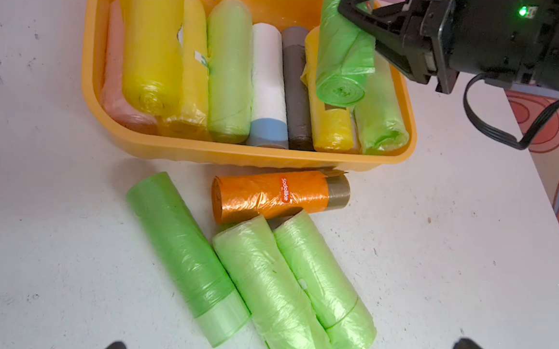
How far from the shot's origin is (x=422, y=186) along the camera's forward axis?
18.23 inches

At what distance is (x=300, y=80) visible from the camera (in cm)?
37.6

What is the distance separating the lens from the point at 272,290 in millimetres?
280

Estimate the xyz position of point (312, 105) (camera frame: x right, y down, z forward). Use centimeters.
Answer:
(3.7, -7.0, 35.2)

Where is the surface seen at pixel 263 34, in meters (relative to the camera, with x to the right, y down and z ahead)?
(-0.017, -0.151, 0.376)

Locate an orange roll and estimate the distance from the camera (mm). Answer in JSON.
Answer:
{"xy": [272, 197], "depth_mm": 321}

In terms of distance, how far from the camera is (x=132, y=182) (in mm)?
314

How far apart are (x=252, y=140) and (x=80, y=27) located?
0.212 m

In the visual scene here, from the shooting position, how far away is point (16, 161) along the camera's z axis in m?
0.284

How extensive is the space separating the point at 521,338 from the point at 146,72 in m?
0.556

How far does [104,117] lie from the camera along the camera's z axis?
0.252 metres

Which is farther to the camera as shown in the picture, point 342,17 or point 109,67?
point 109,67

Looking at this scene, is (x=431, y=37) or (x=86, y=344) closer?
(x=431, y=37)

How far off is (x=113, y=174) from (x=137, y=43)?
0.382 ft

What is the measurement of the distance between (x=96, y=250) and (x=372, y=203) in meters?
0.311

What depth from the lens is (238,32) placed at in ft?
1.161

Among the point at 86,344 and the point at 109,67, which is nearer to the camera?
the point at 86,344

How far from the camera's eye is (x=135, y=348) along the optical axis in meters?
0.270
